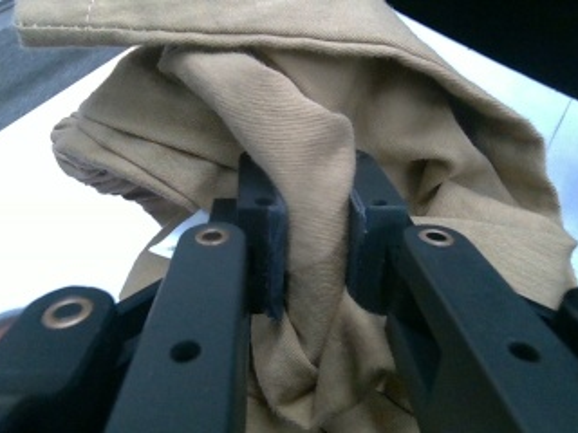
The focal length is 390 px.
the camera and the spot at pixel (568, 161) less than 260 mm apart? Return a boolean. false
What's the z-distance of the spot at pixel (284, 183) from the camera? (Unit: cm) ~9.2 cm
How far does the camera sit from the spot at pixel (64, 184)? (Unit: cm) ~36.3 cm
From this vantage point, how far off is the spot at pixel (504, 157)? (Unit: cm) ~12.4 cm
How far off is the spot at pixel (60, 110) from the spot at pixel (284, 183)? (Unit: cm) ~41.9 cm
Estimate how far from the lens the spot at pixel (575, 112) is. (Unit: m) ~0.509 m
